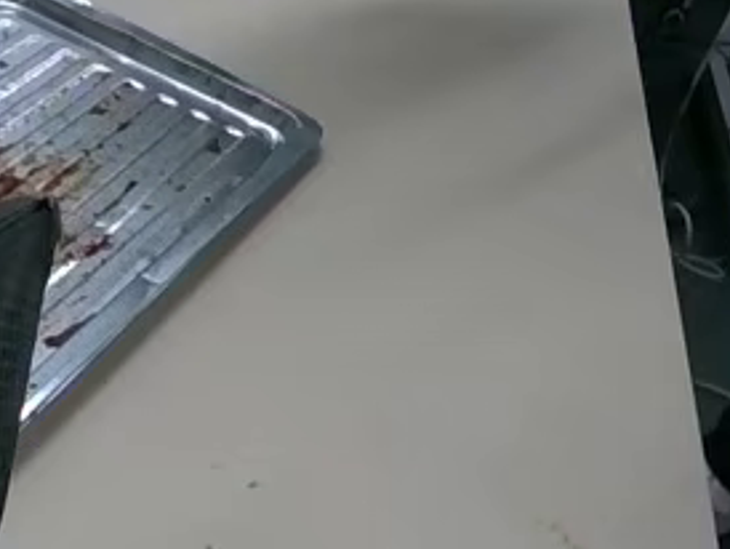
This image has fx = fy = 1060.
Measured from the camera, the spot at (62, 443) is 22 cm away.
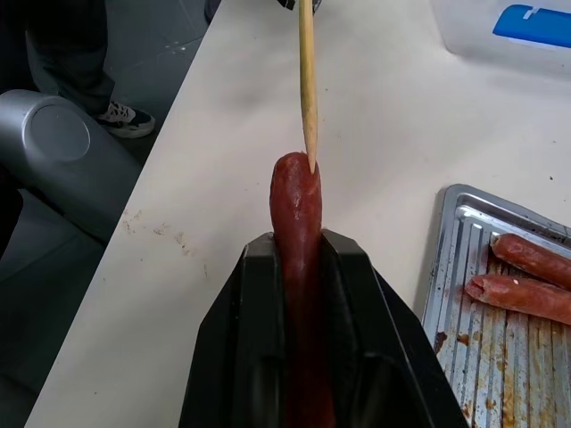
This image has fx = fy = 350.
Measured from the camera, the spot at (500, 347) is 17 cm away.
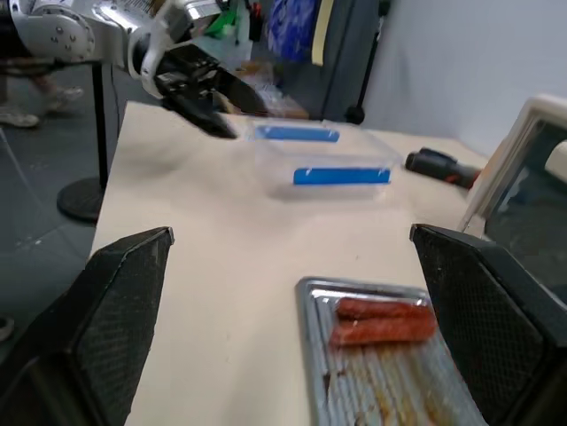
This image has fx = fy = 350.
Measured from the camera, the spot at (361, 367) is 26 cm away.
